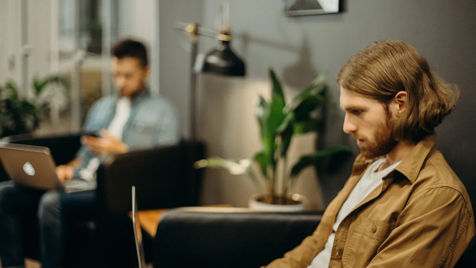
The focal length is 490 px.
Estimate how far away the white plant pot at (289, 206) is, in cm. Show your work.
Edges: (248, 202), (307, 202)
True size ~ 25.4 cm
Apparent size = 307 - 248 = 59 px
Depth = focal length * true size / apparent size = 490 * 25.4 / 59 = 210.9 cm
